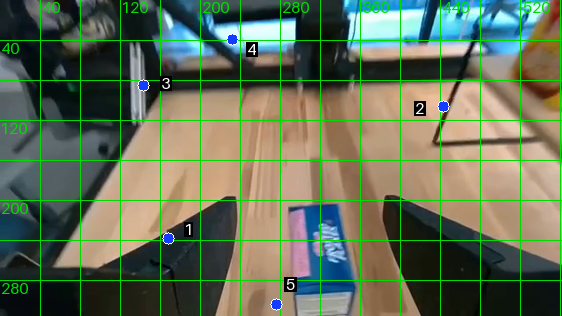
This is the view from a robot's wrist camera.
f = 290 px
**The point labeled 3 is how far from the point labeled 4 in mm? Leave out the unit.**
442

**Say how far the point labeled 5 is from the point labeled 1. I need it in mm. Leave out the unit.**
262

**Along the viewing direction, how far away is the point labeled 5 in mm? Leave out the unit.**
297

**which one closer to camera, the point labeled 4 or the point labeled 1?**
point labeled 1

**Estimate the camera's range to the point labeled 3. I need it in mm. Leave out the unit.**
563

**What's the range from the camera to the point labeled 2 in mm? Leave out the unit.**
535

